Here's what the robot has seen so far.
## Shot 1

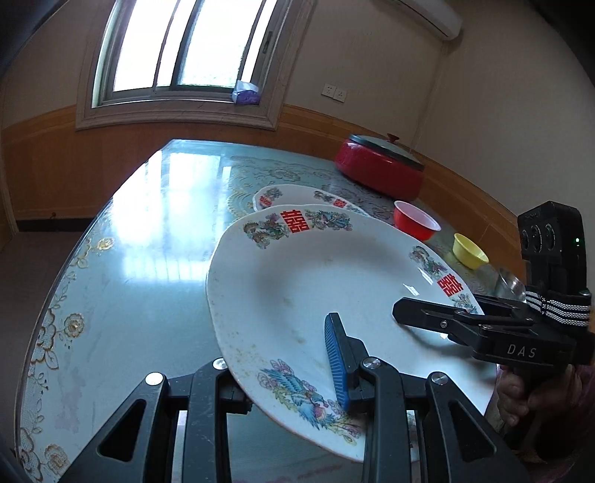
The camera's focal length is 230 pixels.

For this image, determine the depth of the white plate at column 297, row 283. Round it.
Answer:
approximately 0.15m
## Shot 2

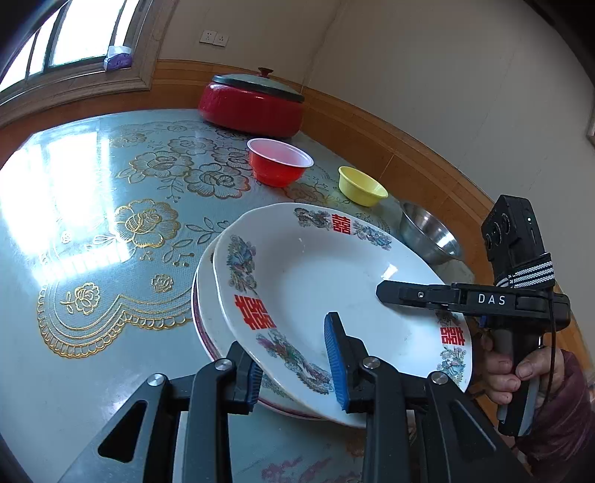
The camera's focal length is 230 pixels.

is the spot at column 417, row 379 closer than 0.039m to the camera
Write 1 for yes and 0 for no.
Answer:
0
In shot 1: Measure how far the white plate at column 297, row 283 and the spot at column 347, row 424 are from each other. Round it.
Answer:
approximately 0.10m
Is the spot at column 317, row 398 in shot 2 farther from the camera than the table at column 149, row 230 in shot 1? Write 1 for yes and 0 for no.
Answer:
0
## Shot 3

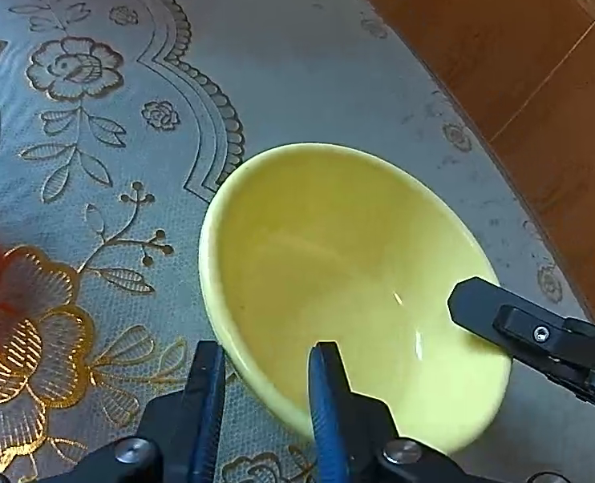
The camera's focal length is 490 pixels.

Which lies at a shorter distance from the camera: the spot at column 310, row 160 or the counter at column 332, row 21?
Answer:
the spot at column 310, row 160
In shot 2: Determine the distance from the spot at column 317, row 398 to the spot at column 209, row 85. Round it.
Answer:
approximately 0.72m
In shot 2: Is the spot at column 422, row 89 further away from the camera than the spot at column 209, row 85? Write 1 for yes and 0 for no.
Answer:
1
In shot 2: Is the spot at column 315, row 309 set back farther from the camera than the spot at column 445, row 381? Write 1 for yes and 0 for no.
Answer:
1
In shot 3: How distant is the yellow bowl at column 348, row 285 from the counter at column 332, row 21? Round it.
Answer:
approximately 0.26m
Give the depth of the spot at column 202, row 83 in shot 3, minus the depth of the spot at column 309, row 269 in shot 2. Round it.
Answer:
0.09m
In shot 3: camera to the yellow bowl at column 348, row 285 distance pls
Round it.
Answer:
approximately 0.20m
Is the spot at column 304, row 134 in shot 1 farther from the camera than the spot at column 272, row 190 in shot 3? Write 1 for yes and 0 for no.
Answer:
1
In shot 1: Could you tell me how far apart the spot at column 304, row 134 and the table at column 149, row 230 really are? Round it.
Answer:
approximately 1.35m
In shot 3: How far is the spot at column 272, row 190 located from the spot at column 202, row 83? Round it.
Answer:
approximately 0.13m
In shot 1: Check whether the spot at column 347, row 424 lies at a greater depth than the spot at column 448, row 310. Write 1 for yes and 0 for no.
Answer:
0
